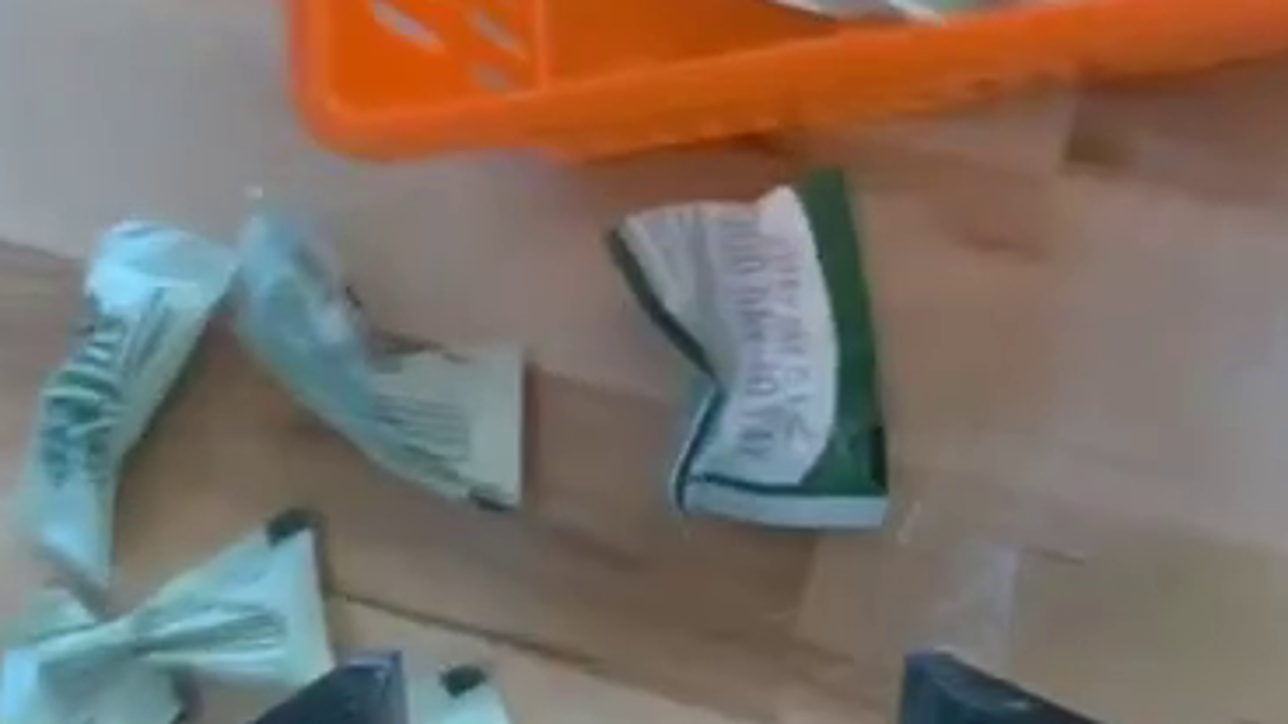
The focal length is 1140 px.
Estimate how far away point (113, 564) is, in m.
0.197
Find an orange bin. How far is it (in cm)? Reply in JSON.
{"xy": [523, 12], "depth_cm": 16.8}
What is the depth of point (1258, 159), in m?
0.150
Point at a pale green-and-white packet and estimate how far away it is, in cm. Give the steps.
Position in the image: (740, 271)
Edges: (725, 205), (795, 526)
Size in the image = sqrt((795 - 725)**2 + (526 - 205)**2) = 329 px
Actual size ~ 4.8 cm
Depth = focal length * actual size / size in the image = 1140 * 4.8 / 329 = 16.6 cm
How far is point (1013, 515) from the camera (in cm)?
16.0
